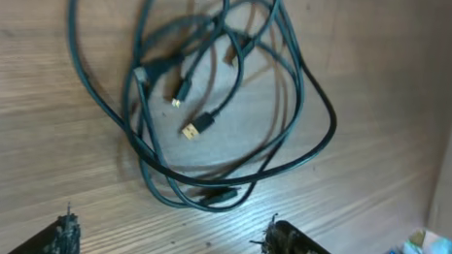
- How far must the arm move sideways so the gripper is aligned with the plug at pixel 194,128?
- 1.5 cm right
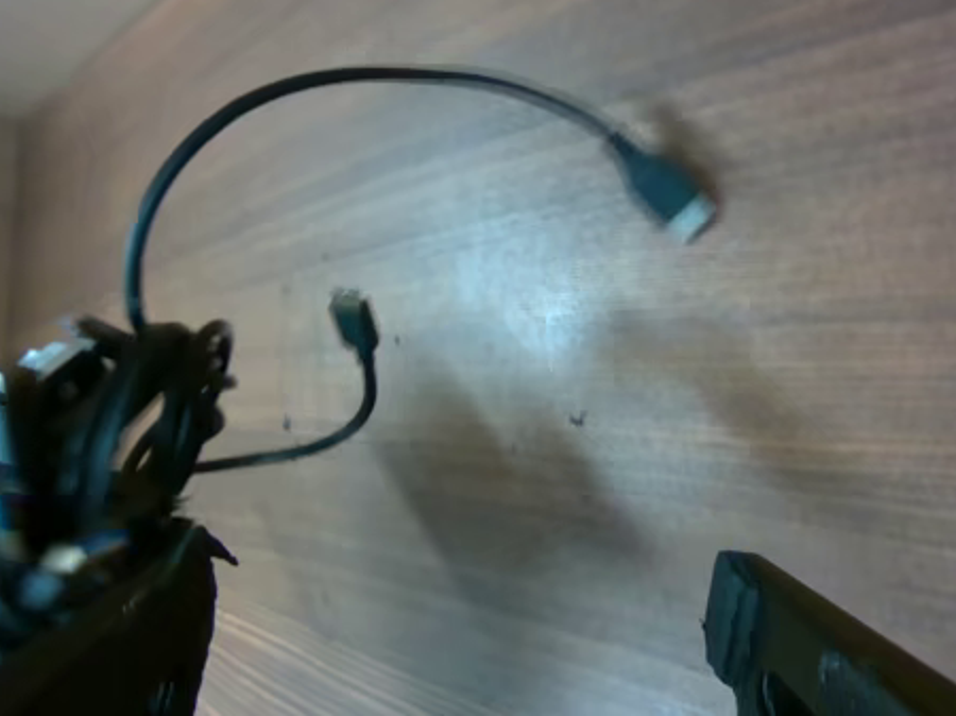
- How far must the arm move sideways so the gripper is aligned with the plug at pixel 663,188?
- 7.7 cm right
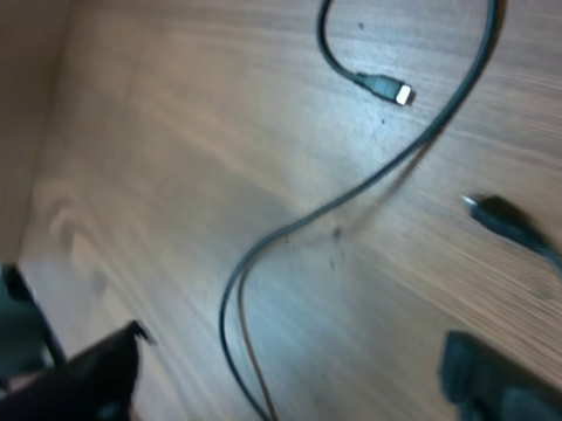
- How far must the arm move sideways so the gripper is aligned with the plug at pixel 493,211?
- 11.7 cm right
